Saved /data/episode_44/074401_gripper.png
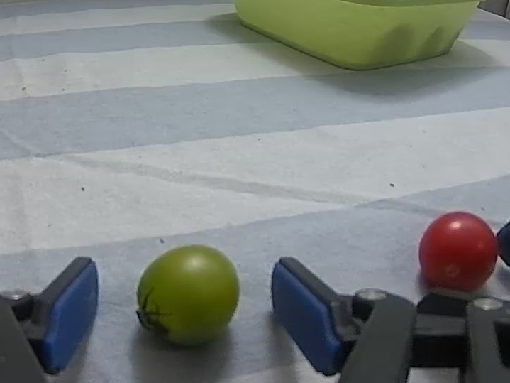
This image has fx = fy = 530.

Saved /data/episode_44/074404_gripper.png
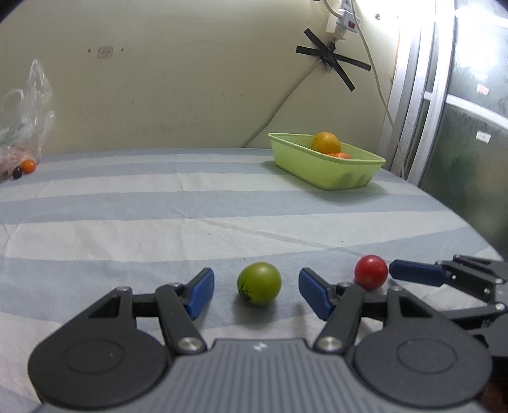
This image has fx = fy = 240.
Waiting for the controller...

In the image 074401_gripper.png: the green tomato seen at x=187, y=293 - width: 2.7 cm
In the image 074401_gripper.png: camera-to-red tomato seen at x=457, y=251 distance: 15.8 cm
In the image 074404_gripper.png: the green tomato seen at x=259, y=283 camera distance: 14.1 cm
